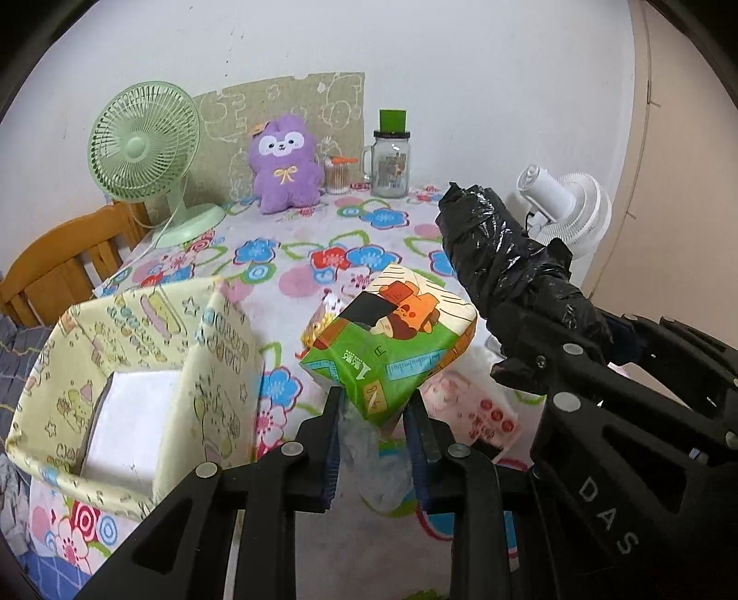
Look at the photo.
Operator: I'd like to know the distance between pixel 415,260 and pixel 248,433. Use inches. Number only.
Robot: 11.1
Operator: Of pixel 559,117 and pixel 182,463, which one is farther from the camera?
Robot: pixel 559,117
Operator: Estimate how far from the lens pixel 415,260 is. Use inches. Number only.
Robot: 14.1
Operator: Find the depth of pixel 427,253. Use inches. Number only.
Robot: 14.7
